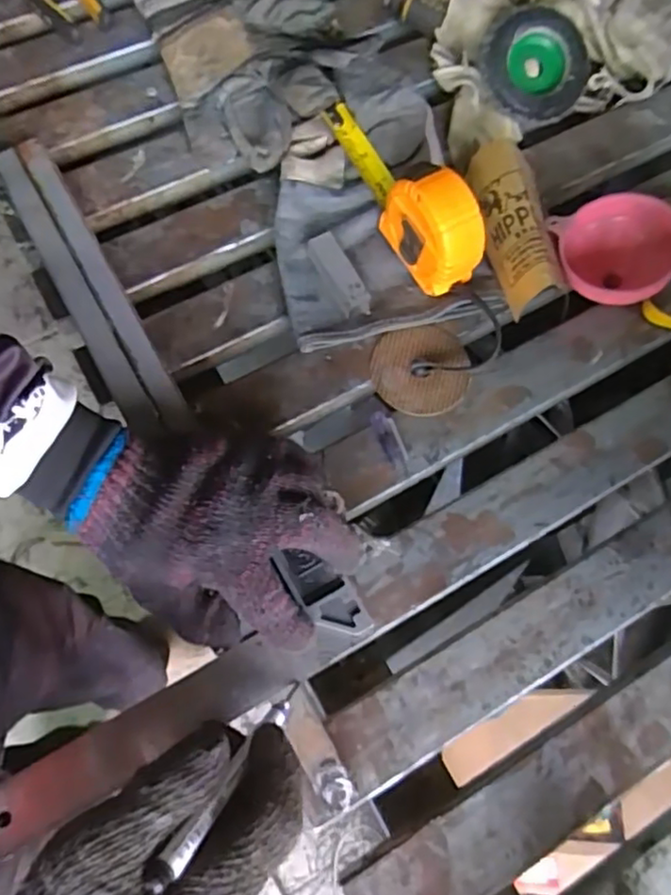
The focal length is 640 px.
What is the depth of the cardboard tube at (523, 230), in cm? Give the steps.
Edge pixels: (487, 142), (535, 298)
Real size ≈ 12.4 cm
Size in the image = √((535 - 487)² + (298 - 142)²) = 163 px
Depth = focal length · real size / size in the image = 640 · 12.4 / 163 = 48.7 cm
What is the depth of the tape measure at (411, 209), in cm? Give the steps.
Edge pixels: (343, 101), (465, 283)
Real size ≈ 16.3 cm
Size in the image = √((465 - 343)² + (283 - 101)²) = 219 px
Depth = focal length · real size / size in the image = 640 · 16.3 / 219 = 47.6 cm
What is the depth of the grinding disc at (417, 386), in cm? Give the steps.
Edge pixels: (370, 372), (470, 372)
Real size ≈ 7.4 cm
Size in the image = 470 - 370 = 100 px
Depth = focal length · real size / size in the image = 640 · 7.4 / 100 = 47.4 cm
